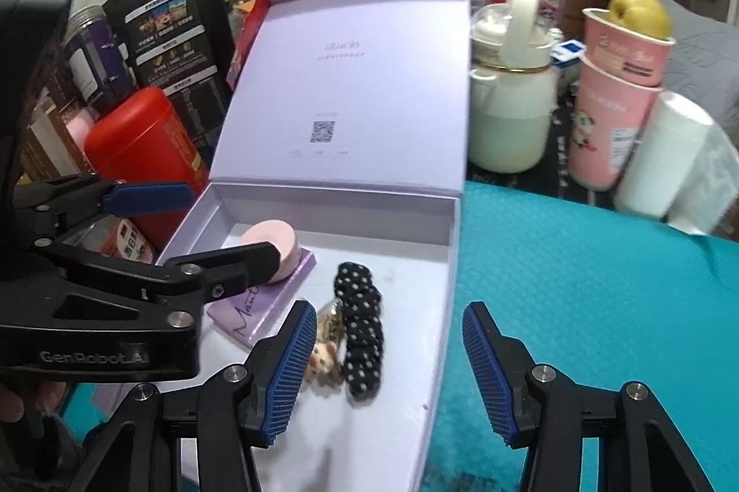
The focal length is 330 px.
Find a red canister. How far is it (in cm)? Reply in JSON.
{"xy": [142, 142], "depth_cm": 22.0}
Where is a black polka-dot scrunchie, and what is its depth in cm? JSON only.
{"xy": [352, 285], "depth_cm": 22.3}
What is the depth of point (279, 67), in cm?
27.9
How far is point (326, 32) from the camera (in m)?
0.277
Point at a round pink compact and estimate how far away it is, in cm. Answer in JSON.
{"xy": [277, 232], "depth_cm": 24.5}
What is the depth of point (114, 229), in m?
0.222
